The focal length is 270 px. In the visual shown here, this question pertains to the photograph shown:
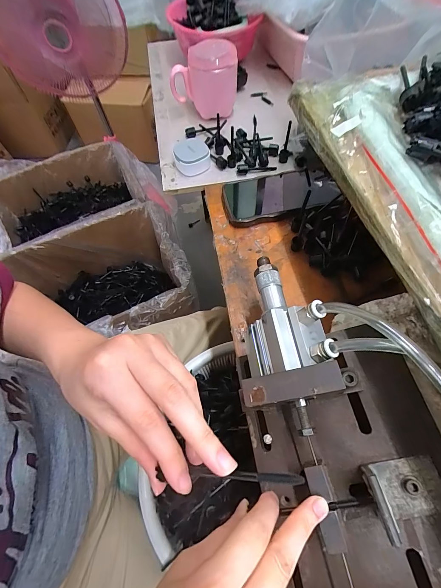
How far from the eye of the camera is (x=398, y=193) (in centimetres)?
20.4

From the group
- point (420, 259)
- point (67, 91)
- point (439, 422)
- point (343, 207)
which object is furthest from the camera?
point (67, 91)

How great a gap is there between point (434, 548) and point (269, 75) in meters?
0.701

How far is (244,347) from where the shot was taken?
31.1 centimetres

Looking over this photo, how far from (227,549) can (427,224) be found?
235 millimetres

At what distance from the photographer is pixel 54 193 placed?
0.928 meters

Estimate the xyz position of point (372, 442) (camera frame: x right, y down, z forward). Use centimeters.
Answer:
(12.2, 12.0, 22.1)

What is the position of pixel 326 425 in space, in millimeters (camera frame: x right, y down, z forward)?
(92, 113, 237)

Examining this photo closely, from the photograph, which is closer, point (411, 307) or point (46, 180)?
point (411, 307)

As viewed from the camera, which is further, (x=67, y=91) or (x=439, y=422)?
(x=67, y=91)

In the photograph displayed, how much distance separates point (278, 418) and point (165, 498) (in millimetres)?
248

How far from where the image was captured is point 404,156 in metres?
0.215

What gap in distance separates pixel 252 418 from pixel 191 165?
36.3 centimetres

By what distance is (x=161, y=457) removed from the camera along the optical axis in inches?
6.12

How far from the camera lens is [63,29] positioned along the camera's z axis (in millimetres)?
655

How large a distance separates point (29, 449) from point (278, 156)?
0.484 m

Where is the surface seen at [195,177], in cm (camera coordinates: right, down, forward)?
(-4.0, -18.5, 43.8)

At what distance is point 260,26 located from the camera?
0.513 metres

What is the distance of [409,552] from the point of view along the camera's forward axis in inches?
7.53

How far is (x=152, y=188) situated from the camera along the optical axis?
38.17 inches

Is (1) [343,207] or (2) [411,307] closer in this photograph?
(2) [411,307]

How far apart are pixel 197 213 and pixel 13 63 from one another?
0.772 meters

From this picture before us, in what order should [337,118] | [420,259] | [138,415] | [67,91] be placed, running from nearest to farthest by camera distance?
[138,415] < [420,259] < [337,118] < [67,91]
